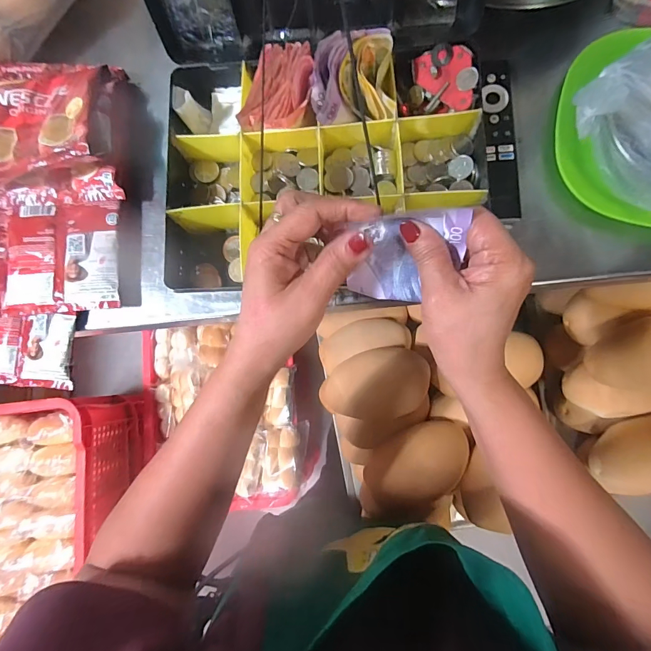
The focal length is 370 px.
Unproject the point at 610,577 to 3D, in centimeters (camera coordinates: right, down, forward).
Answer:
(17.2, 15.2, 22.4)

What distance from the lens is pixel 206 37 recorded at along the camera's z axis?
1.238 ft

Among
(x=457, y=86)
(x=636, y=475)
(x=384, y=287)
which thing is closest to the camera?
(x=384, y=287)

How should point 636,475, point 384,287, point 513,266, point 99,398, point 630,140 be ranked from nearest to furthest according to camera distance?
point 513,266 → point 384,287 → point 630,140 → point 636,475 → point 99,398

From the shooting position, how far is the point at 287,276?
237 mm

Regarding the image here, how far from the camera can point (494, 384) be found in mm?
236

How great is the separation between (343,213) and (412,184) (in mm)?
171

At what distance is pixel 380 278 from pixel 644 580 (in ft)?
0.80

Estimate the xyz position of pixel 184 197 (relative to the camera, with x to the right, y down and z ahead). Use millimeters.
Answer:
(-144, -131, 382)

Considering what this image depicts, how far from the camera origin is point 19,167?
0.35m

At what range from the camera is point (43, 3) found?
392mm

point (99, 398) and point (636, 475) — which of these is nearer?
point (636, 475)

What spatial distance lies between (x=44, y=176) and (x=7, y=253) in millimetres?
92

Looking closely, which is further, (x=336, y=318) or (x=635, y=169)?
(x=336, y=318)

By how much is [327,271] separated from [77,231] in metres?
0.31

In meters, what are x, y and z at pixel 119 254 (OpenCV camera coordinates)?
(-0.215, -0.074, 0.390)

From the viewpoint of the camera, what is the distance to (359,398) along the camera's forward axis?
454 millimetres

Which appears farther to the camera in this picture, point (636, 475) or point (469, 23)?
point (636, 475)

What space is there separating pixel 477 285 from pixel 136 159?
1.253 feet

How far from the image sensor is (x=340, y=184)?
1.217 ft

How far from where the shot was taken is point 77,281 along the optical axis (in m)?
0.38

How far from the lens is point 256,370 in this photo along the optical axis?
0.806 feet

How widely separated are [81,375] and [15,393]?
0.29 metres
